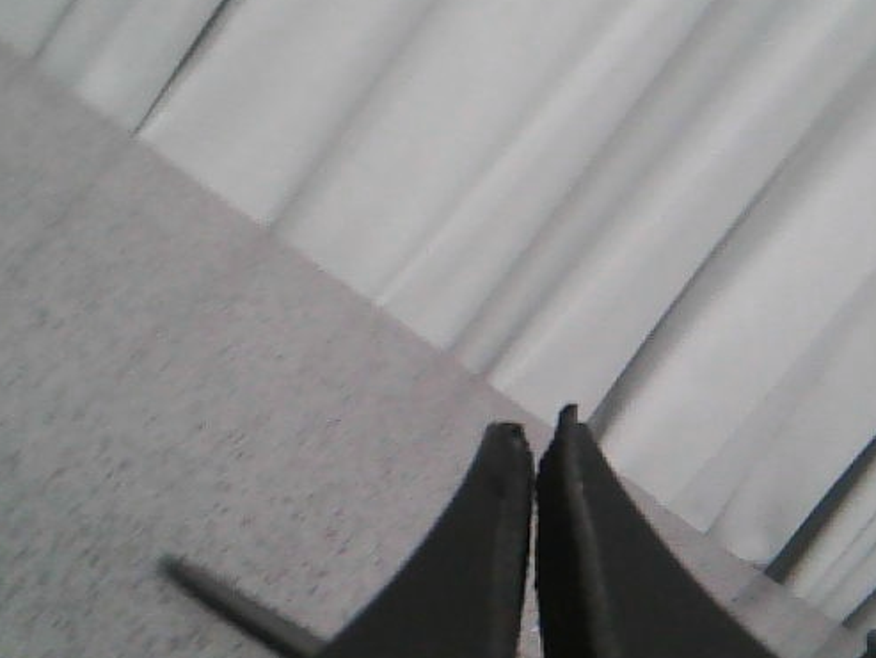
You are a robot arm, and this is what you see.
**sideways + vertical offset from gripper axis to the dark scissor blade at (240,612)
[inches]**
3.8 in to the left; 5.8 in down

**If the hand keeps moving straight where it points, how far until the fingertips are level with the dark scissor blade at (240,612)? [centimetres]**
13.5 cm

